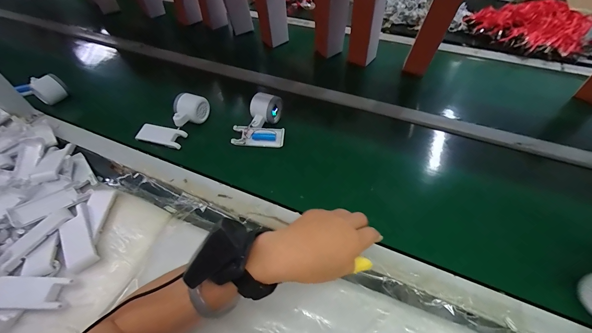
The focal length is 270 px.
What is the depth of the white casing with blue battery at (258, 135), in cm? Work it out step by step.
Edges: (230, 139), (283, 143)
Real span ≈ 10.9 cm
Span in the image = √((283 - 230)² + (143 - 139)²) = 53 px
Distance = focal length · real span / span in the image = 270 · 10.9 / 53 = 55.5 cm
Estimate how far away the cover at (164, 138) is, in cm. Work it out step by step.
Edges: (141, 127), (186, 137)
Real span ≈ 9.4 cm
Span in the image = √((186 - 141)² + (137 - 127)²) = 46 px
Distance = focal length · real span / span in the image = 270 · 9.4 / 46 = 55.2 cm
